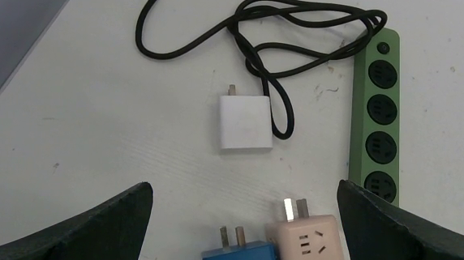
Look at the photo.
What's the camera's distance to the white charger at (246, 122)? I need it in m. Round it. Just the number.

0.32

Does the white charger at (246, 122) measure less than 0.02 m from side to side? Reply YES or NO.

NO

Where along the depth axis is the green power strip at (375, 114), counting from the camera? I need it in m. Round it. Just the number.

0.35

